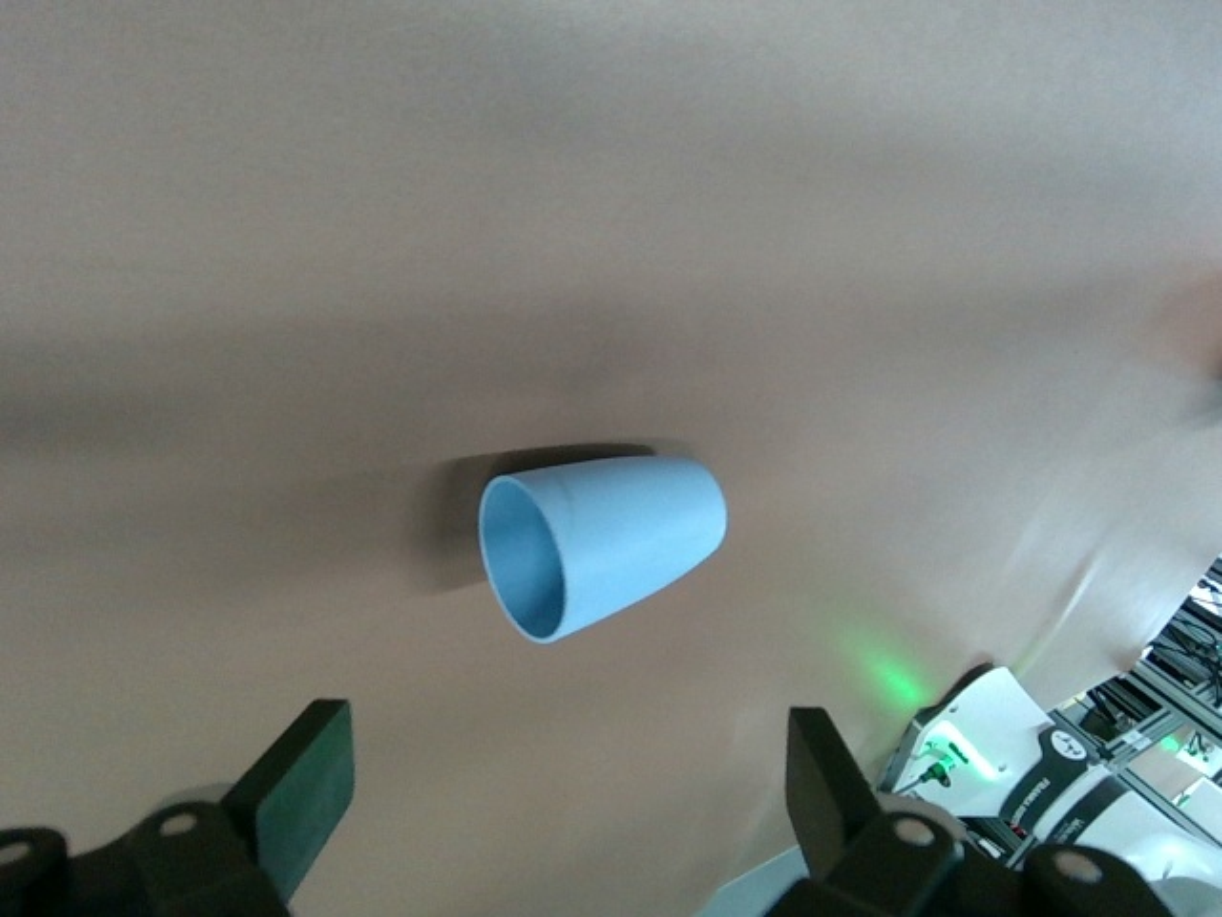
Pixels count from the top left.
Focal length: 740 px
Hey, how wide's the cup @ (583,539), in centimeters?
6.9 centimeters
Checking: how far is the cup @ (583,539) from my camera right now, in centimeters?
30.9 centimeters
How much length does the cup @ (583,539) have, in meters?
0.118 meters
